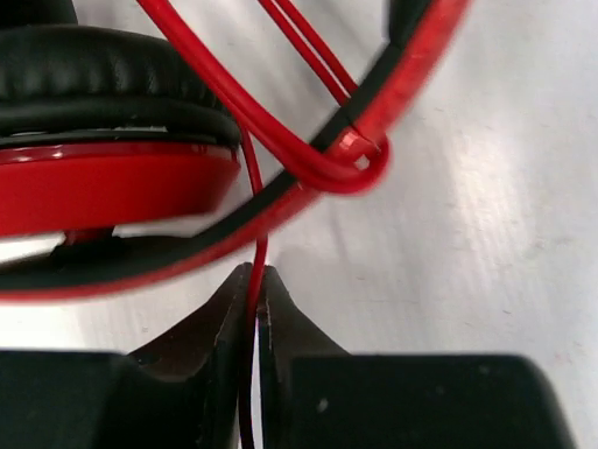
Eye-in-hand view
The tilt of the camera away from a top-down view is 13 degrees.
